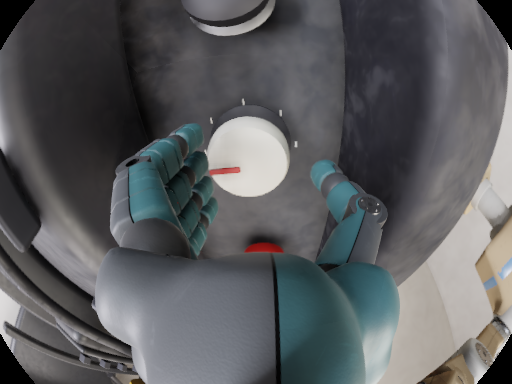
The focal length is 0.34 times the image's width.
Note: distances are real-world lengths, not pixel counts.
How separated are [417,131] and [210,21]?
0.711ft

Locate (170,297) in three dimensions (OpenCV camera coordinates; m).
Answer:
(-0.017, 0.021, 0.028)

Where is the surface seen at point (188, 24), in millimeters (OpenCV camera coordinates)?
(-91, -226, 148)

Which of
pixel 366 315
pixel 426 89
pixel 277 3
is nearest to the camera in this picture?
pixel 366 315

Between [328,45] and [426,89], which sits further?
[328,45]

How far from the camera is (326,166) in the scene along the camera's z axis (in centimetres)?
15.2

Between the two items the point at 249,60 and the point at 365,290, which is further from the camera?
the point at 249,60

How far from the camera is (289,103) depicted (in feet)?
0.73

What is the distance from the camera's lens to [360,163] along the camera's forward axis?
18.8 centimetres

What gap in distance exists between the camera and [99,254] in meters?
0.13

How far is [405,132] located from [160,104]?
30.7 centimetres

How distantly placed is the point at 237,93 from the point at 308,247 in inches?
15.40

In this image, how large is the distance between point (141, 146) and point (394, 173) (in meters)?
0.31

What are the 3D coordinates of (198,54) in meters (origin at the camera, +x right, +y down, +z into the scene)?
(-0.078, -0.187, 0.179)

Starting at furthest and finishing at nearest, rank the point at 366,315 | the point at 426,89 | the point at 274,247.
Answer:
the point at 274,247 → the point at 426,89 → the point at 366,315

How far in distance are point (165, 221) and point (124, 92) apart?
23.3cm

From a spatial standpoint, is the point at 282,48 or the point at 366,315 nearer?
the point at 366,315

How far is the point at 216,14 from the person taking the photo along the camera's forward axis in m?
0.11

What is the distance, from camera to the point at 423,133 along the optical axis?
0.08 m

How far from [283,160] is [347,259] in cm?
14.6

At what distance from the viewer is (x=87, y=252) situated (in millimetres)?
119

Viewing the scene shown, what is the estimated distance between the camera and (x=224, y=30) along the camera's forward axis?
0.15 meters

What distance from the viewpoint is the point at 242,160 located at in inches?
7.91
